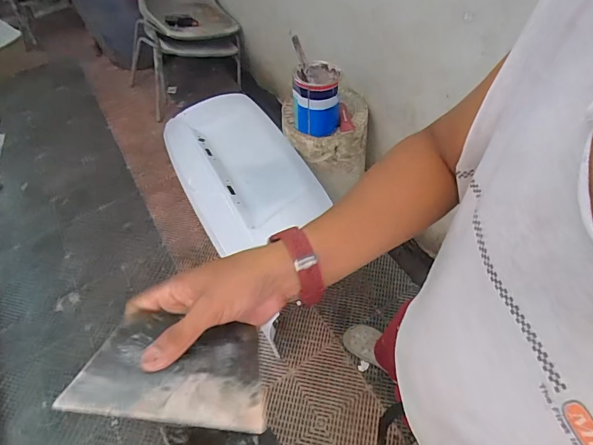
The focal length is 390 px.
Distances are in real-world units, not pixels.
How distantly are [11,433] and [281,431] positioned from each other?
1.021m

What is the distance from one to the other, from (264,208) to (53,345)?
3.421 feet

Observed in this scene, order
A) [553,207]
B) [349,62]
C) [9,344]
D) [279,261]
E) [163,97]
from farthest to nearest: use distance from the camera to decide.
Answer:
[163,97]
[9,344]
[349,62]
[279,261]
[553,207]

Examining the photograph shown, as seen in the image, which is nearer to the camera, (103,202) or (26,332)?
(26,332)

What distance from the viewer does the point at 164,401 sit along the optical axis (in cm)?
29.8

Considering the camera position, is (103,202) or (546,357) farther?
(103,202)

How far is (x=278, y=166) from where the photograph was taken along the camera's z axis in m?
1.400

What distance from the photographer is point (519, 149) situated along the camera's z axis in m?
0.267

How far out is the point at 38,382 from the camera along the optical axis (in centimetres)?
159.5

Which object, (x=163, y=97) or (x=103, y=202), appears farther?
(x=163, y=97)

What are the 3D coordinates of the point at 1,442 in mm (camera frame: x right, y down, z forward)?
(-1064, 790, 1510)

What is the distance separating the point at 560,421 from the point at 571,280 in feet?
0.291

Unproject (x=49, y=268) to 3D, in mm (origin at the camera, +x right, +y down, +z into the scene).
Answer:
(-1129, 205, 1862)

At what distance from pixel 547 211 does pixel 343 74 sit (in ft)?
4.427

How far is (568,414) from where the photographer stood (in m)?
0.230

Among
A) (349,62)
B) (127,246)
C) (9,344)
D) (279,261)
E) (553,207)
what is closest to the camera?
(553,207)

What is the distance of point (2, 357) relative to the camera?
1568 millimetres

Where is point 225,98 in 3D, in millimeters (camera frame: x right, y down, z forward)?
(-297, -528, 1638)

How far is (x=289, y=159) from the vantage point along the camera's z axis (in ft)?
4.661

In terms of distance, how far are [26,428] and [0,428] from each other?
78mm

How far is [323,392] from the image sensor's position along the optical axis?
1.393 meters

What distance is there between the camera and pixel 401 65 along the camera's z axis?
130.5 centimetres

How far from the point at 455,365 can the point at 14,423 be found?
70.62 inches
